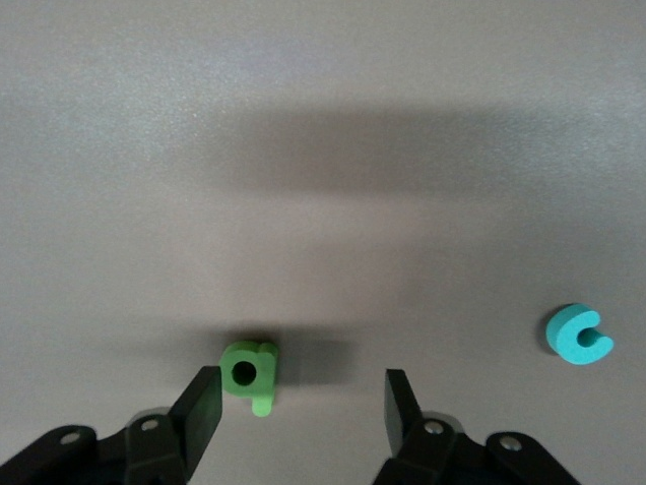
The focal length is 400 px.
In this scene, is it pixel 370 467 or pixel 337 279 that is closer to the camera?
pixel 337 279

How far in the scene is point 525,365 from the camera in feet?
0.588

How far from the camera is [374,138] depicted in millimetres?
152

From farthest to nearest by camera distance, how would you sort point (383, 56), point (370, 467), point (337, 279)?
point (370, 467)
point (337, 279)
point (383, 56)

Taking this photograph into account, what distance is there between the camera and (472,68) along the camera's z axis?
0.147m

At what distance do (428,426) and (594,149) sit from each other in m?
0.127

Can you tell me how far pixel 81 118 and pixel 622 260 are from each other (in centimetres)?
22.7

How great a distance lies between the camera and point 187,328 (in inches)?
6.72

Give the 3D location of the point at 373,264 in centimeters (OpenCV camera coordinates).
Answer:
(2.1, 0.9, 16.5)

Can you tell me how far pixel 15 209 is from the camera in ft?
0.512

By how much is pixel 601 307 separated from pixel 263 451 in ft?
0.558

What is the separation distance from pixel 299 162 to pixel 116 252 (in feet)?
0.274

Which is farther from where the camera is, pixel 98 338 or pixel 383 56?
pixel 98 338

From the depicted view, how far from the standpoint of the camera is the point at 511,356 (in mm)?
178

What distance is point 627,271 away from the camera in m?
0.169

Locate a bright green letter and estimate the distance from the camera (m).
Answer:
(248, 371), 0.174 m

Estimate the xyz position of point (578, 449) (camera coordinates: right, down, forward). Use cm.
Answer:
(12.8, 10.3, 19.2)

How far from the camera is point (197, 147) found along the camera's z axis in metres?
0.152
